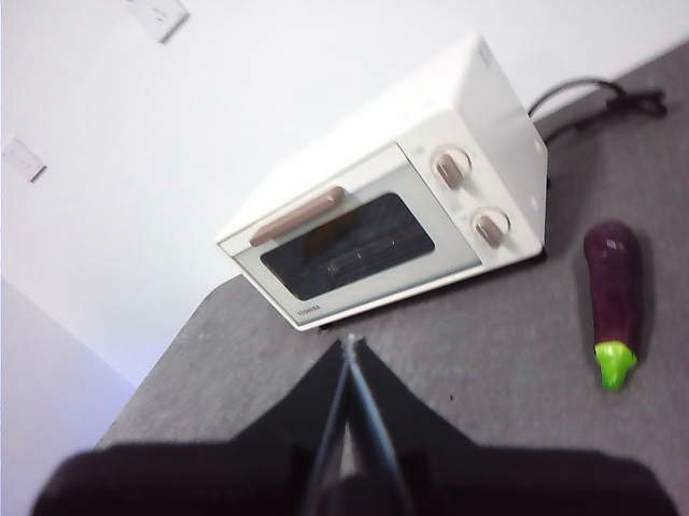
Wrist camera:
width (the eggplant) (mm) = 40
estimated 3D distance, the eggplant at pixel (614, 296) to the oven at pixel (398, 205) (mm) = 212
the eggplant camera range (mm) = 378
